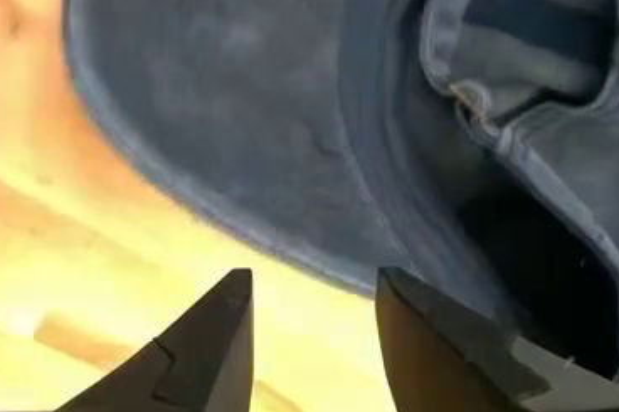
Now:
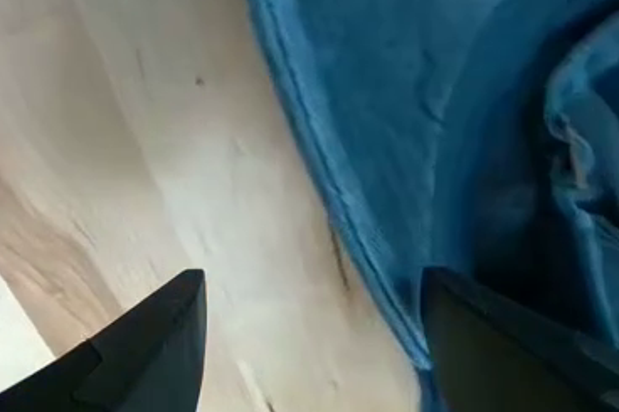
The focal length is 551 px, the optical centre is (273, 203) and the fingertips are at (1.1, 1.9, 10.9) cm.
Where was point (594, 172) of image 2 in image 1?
[498, 89]
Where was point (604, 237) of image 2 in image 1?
[560, 118]
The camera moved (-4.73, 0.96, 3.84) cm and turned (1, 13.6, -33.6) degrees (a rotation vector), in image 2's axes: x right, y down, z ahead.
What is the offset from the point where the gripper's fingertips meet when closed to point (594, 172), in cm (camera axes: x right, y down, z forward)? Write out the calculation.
Same point in image 1: (498, 89)
Lens distortion: small
With the camera's turn undone = (498, 89) rotated by (-1, -13.6, 33.6) degrees = (383, 204)
Shift in x = 383 − 594 = -211 px
Pixels from centre = 383 − 273 = 110 px
Depth = (focal length × move right − pixels from centre × move ahead) ÷ shift = (551 × (-4.73) − 110 × 3.84) ÷ (-211) = (-2606.23 − 422.4) ÷ (-211) = -3028.63 ÷ (-211) = 14.4 cm
Right of the camera = (x − centre x) × depth ÷ focal length = (594 − 273) × 14.4 ÷ 551 = 8.4 cm
Down from the camera = (y − centre y) × depth ÷ focal length = (172 − 203) × 14.4 ÷ 551 = -0.8 cm
From the fingertips = (right, down, depth) − fingertips = (8.4, -0.8, 14.4) − (1.1, 1.9, 10.9) = (7.3, -2.7, 3.5) cm
Would closing now pinch that exact spot? no
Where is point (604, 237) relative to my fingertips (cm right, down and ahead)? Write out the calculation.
Same point in image 1: (560, 118)
Lens distortion: small
With the camera's turn undone = (560, 118) rotated by (-1, -13.6, 33.6) degrees = (412, 257)
Shift in x = 412 − 604 = -192 px
Pixels from centre = 412 − 273 = 139 px
Depth = (focal length × move right − pixels from centre × move ahead) ÷ shift = (551 × (-4.73) − 139 × 3.84) ÷ (-192) = (-2606.23 − 533.76) ÷ (-192) = -3139.99 ÷ (-192) = 16.4 cm
Right of the camera = (x − centre x) × depth ÷ focal length = (604 − 273) × 16.4 ÷ 551 = 9.9 cm
Down from the camera = (y − centre y) × depth ÷ focal length = (237 − 203) × 16.4 ÷ 551 = 1.0 cm
From the fingertips = (right, down, depth) − fingertips = (9.9, 1.0, 16.4) − (1.1, 1.9, 10.9) = (8.8, -0.9, 5.5) cm
Would closing now pinch that exact spot? no
